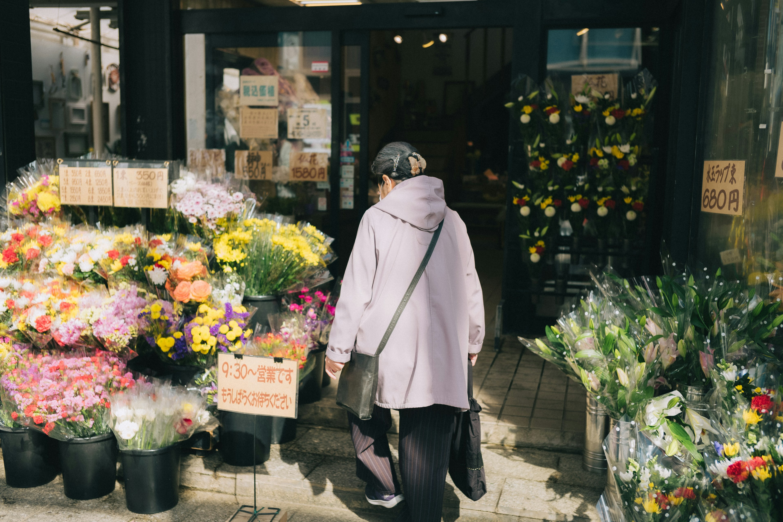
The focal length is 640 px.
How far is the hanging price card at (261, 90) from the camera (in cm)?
602.7
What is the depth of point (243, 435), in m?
3.691
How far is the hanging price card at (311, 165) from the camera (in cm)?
598.8
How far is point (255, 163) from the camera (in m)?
6.121
